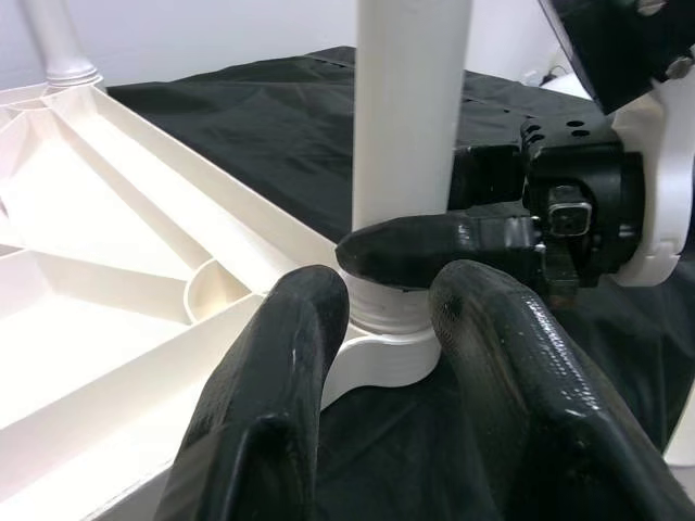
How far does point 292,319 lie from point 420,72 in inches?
2.94

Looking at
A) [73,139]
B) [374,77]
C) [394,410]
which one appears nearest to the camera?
[374,77]

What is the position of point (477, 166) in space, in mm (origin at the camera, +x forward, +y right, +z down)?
(182, 52, -39)

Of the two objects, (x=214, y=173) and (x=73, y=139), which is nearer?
(x=214, y=173)

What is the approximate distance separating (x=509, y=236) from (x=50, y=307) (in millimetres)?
182

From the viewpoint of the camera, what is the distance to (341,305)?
0.318ft

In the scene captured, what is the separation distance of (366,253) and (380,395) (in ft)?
0.240

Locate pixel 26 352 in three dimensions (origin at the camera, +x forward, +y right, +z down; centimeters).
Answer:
(16.5, -12.2, 3.4)

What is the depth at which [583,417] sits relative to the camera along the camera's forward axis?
54mm

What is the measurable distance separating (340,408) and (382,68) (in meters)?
0.126

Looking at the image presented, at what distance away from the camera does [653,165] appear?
127 mm

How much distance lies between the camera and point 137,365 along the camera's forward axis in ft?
0.385

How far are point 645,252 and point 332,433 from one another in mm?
124

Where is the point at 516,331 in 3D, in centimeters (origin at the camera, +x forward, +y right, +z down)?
(6.4, 2.4, 1.0)

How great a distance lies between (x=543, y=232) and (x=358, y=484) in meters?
0.105

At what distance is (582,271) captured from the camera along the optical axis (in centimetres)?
15.0

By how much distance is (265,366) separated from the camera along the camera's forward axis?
62mm

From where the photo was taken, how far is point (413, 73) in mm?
111

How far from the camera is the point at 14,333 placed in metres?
0.172

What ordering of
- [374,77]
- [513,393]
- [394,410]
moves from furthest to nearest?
[394,410] > [374,77] > [513,393]

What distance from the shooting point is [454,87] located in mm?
116

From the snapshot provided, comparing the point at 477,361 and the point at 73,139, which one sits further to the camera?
the point at 73,139

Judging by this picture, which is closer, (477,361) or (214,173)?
(477,361)
